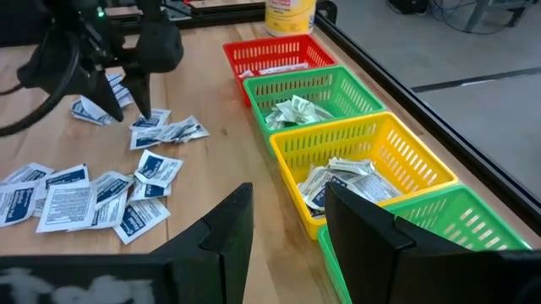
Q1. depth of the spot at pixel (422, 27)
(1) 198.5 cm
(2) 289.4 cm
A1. 2

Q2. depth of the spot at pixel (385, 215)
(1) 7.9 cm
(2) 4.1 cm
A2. 1

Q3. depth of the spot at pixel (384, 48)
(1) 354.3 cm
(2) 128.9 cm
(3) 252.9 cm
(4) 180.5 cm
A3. 3

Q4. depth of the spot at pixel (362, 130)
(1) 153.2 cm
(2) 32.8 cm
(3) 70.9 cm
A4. 2

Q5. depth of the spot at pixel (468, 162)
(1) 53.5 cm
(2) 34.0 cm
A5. 2

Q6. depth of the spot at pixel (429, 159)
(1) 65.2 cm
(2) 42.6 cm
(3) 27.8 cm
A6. 3

